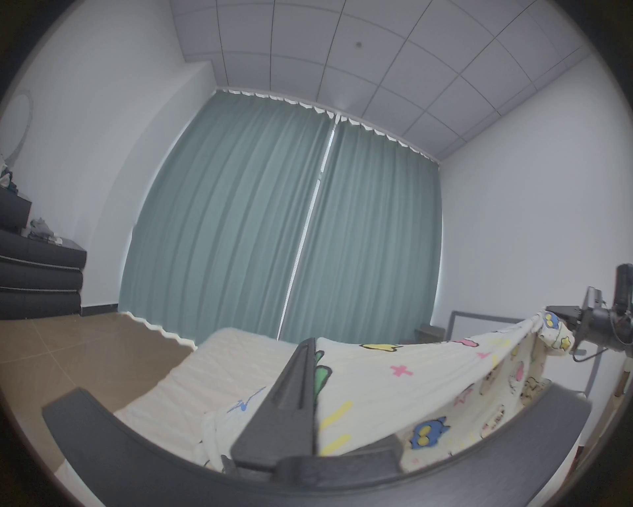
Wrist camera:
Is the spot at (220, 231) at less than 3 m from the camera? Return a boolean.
True
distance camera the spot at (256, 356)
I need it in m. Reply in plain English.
From the viewpoint of this photo, the spot at (256, 356) is 0.77 m away.
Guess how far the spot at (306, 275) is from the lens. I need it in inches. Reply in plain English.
The spot at (306, 275) is at a depth of 58 in.
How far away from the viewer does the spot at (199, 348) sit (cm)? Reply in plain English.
The range from the camera to the spot at (199, 348) is 65 cm.
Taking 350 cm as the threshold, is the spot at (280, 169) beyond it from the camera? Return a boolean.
False
